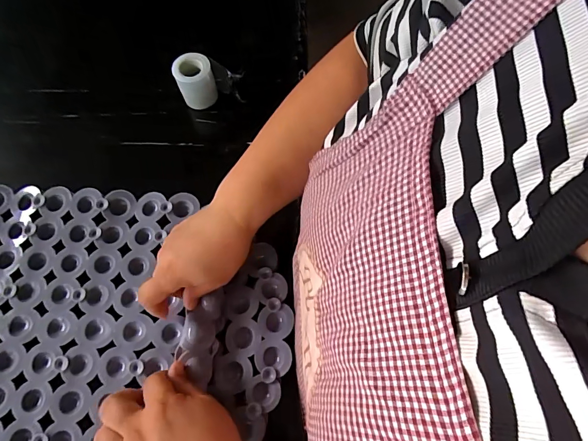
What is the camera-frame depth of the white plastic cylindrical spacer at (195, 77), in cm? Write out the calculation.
Edges: (184, 53), (209, 107)
True size across the line of sight: about 9.3 cm
Apparent size = sqrt((209 - 184)^2 + (107 - 53)^2) = 60 px
Focal length: about 370 px
Distance = focal length * true size / apparent size = 370 * 9.3 / 60 = 57.4 cm
